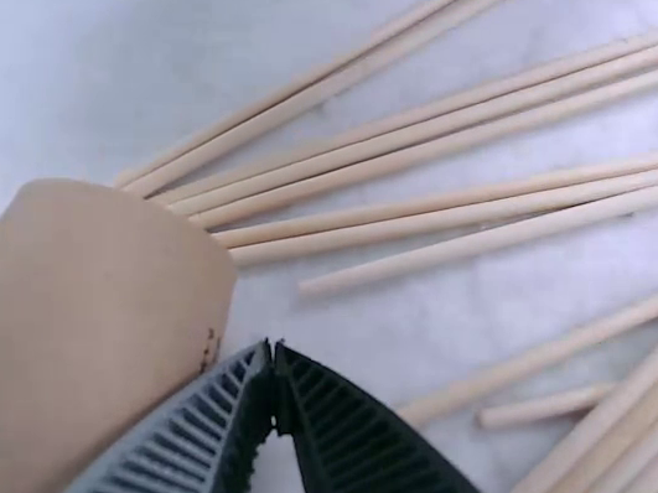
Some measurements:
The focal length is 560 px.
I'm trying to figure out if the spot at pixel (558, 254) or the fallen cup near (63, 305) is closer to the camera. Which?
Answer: fallen cup near (63, 305)
